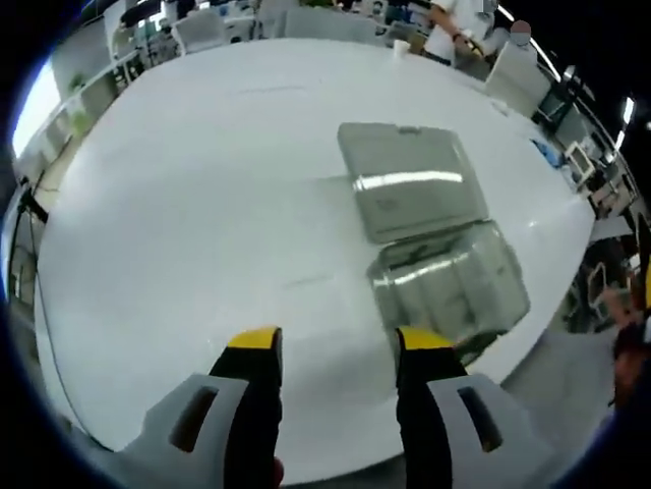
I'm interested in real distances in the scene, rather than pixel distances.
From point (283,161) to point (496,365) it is 0.362 m.
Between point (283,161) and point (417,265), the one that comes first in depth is point (417,265).
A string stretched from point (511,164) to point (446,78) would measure 0.549 m.
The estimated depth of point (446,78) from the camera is 0.639 m.
